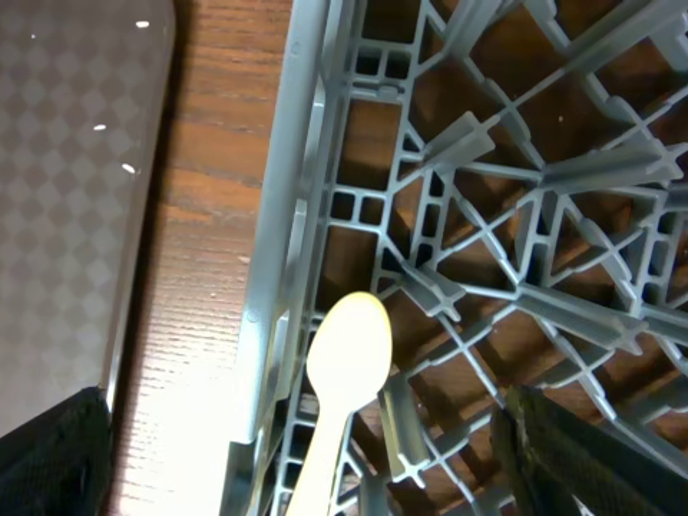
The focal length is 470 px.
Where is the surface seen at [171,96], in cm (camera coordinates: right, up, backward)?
(-8.9, 8.3, -23.1)

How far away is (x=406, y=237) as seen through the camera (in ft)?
0.74

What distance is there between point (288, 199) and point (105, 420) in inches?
2.98

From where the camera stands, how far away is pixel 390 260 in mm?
222

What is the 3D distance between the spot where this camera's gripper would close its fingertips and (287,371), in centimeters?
8.8

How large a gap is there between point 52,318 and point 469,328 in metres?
0.22

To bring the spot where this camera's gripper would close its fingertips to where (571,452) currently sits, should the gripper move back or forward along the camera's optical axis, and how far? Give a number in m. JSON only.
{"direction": "back", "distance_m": 0.020}

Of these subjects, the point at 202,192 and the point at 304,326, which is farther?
the point at 202,192

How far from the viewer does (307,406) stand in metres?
0.23

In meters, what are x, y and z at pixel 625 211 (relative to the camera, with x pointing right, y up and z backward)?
(0.129, 0.022, -0.228)

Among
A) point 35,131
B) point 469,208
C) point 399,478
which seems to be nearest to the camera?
point 399,478

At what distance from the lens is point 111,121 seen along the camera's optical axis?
9.01 inches

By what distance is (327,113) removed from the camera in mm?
172

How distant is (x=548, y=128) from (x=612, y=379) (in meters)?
0.12

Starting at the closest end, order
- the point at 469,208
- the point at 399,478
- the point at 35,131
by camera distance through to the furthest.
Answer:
the point at 399,478 < the point at 469,208 < the point at 35,131

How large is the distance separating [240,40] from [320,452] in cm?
20.2

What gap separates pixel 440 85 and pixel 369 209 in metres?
0.07

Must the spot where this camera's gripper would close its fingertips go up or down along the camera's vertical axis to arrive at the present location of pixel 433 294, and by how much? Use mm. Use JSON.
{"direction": "up", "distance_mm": 22}

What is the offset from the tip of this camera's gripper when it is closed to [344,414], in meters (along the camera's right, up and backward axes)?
(0.010, -0.033, -0.108)

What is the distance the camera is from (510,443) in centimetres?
9.2

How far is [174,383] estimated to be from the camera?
0.24 metres

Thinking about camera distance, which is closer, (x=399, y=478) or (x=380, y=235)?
(x=399, y=478)

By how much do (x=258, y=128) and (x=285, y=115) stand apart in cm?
10.6

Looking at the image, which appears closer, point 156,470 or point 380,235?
point 380,235

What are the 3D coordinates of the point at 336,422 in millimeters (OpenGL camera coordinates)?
(-4, -72, -204)

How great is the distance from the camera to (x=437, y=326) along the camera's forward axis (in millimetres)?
234

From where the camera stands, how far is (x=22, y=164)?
232mm
